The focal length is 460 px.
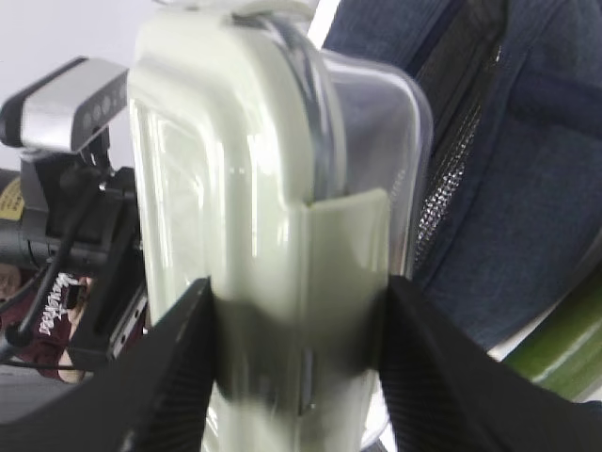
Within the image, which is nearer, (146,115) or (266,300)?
(266,300)

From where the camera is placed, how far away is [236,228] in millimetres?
96

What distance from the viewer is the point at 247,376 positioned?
0.345 ft

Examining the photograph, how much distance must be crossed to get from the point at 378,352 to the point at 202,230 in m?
0.05

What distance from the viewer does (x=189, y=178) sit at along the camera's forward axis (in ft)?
0.37

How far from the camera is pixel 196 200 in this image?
0.371 ft

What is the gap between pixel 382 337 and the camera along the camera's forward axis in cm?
10.9

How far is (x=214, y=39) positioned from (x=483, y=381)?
0.268 feet

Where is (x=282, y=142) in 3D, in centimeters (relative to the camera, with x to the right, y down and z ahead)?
(-0.4, -1.2, 8.4)

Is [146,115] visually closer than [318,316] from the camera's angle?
No

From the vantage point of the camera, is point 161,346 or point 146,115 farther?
point 146,115

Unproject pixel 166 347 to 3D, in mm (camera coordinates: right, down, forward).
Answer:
(-24, 25, 83)

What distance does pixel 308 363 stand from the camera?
0.10m

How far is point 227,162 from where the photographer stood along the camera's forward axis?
93 millimetres

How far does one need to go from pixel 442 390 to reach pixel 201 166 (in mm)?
67

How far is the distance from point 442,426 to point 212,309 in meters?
0.05

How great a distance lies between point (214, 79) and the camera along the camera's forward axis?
98 millimetres

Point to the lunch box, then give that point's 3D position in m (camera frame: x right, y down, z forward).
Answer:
(272, 197), at (-0.006, -0.002, 0.087)
